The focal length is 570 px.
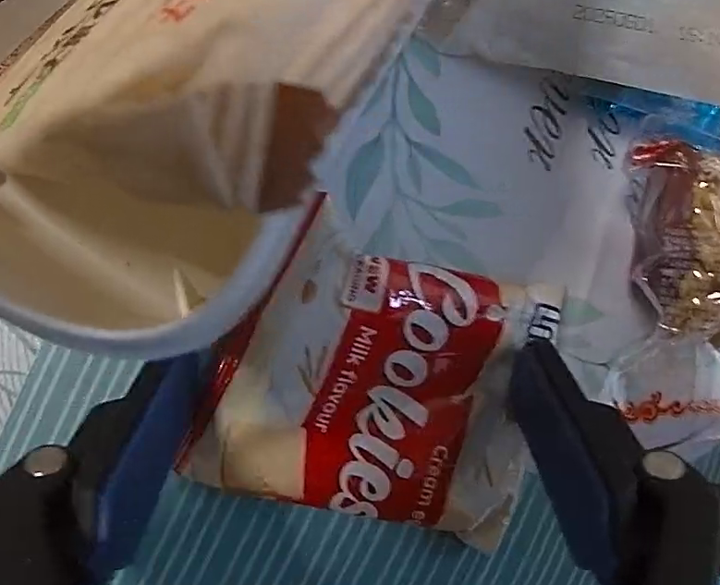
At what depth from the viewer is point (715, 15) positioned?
0.097 m

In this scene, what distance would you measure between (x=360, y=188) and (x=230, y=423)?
63 mm

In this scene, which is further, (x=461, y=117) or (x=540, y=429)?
(x=461, y=117)

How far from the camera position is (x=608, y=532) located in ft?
0.227

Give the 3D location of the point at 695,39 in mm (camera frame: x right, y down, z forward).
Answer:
(75, -53, 101)

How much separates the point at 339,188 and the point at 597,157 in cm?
7.5

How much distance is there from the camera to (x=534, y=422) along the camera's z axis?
0.102 m

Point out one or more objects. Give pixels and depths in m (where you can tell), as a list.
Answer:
- beige bag (222, 24)
- red cookie pack (370, 403): 0.114 m

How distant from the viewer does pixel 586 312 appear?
138 mm

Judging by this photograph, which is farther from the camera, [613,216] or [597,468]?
[613,216]

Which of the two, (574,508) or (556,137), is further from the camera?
(556,137)

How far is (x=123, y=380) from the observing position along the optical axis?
12.0cm

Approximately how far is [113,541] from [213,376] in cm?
4.7

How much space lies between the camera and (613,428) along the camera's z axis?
0.085 meters

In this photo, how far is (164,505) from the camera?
11.9 centimetres

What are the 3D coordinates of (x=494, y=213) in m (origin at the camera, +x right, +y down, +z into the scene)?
(0.034, -0.020, 0.142)

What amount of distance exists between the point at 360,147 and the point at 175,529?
10.2 cm

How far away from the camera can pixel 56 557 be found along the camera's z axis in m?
0.058
